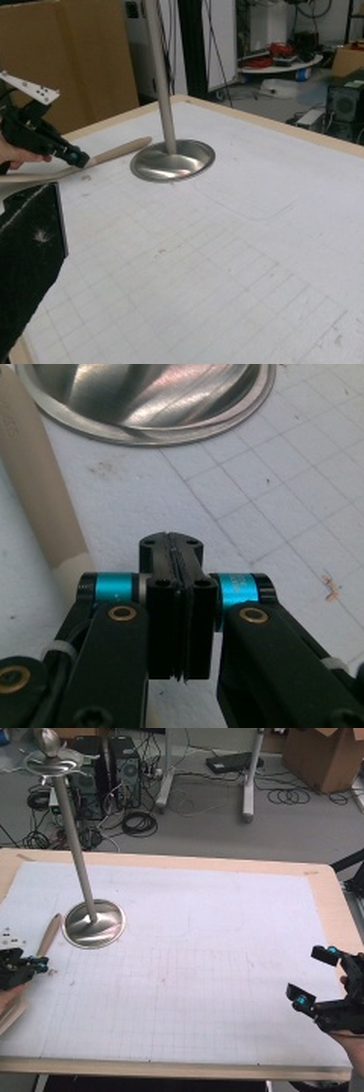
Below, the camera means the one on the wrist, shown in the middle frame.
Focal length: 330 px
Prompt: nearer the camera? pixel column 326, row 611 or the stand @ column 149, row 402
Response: Closer: pixel column 326, row 611

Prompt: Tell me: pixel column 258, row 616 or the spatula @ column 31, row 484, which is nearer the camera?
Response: Looks like pixel column 258, row 616.

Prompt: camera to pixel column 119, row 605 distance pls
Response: It's about 7.1 centimeters away.

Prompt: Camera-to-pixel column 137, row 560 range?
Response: I'd estimate 13.1 centimeters.

